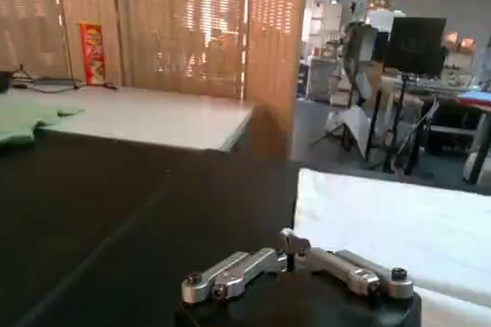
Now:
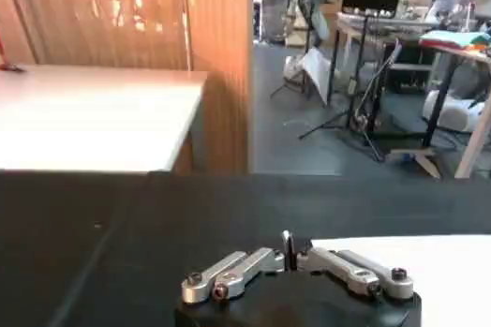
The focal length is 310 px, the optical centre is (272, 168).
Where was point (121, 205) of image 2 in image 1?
[184, 164]
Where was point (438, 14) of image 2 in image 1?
[480, 82]
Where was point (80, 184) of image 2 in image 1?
[155, 150]
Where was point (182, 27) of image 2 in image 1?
[240, 66]
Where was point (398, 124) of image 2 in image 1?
[437, 180]
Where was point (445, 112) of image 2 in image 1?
[485, 174]
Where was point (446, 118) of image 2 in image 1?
[486, 179]
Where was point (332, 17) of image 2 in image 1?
[375, 80]
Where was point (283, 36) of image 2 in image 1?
[328, 94]
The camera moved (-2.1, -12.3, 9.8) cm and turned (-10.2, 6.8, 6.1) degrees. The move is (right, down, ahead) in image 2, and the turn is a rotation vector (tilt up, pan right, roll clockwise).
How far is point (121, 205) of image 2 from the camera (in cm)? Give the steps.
In image 1: (184, 164)
Lens distortion: small
Corrected for the turn = (184, 164) rotated by (10.2, -6.8, -6.1) degrees = (138, 119)
Disparity in y = 119 - 205 = -86 px
Pixels from centre = 119 - 168 = -49 px
Depth = (focal length * move down - pixels from centre * move ahead) / disparity = (310 * (-12.3) - (-49) * 9.8) / (-86) = (-3813 - (-480.2)) / (-86) = -3332.8 / (-86) = 38.8 cm
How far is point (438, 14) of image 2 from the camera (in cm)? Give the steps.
In image 1: (480, 82)
Lens distortion: small
Corrected for the turn = (480, 82) rotated by (10.2, -6.8, -6.1) degrees = (430, 7)
Disparity in x = 430 - 438 = -8 px, too small to triangulate
Depth ≈ 337.1 cm
